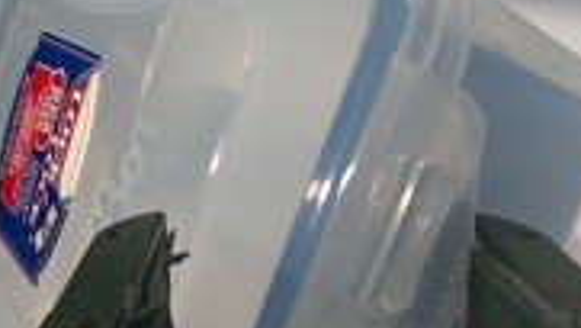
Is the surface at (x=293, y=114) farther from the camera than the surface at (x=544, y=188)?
No

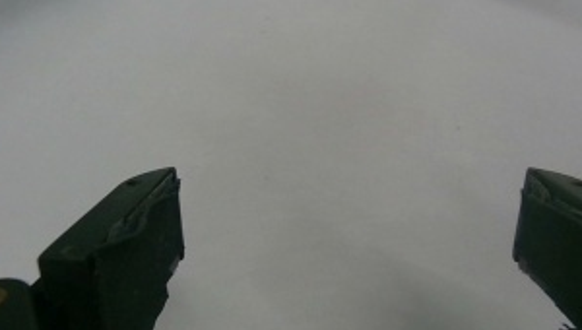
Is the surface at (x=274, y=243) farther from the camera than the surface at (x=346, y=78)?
No

